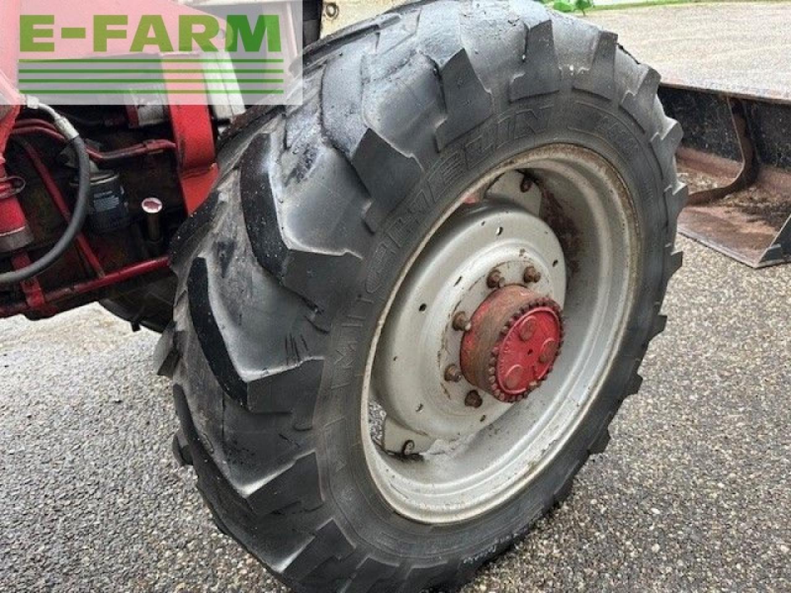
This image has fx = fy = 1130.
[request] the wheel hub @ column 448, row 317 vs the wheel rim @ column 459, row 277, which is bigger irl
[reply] The wheel rim.
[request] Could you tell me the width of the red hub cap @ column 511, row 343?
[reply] 0.6 ft.
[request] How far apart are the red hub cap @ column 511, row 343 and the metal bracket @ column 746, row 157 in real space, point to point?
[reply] 6.3 ft.
